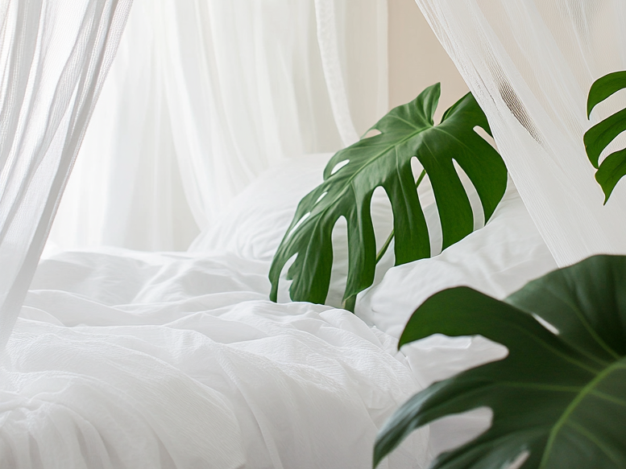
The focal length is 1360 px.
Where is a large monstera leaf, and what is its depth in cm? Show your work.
Position in the image: (400, 188)
Edges: (271, 285), (486, 121)
Apparent size = √((486 - 271)² + (285 - 121)²) = 270 px
True size ≈ 48.0 cm
Depth = focal length × true size / apparent size = 1360 × 48.0 / 270 = 241.8 cm
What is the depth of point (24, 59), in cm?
209.5
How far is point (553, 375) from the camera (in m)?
1.684
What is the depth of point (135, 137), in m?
3.443
